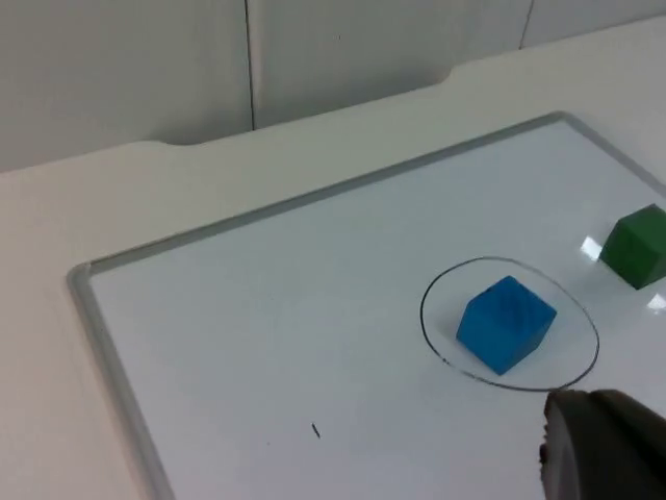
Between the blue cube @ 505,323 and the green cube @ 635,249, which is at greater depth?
The green cube.
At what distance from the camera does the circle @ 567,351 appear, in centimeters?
52.2 cm.
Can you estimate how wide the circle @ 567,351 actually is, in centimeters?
14.7 cm.
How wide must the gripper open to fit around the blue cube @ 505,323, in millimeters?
63 mm.
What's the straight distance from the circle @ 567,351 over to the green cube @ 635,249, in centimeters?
11.8 cm.
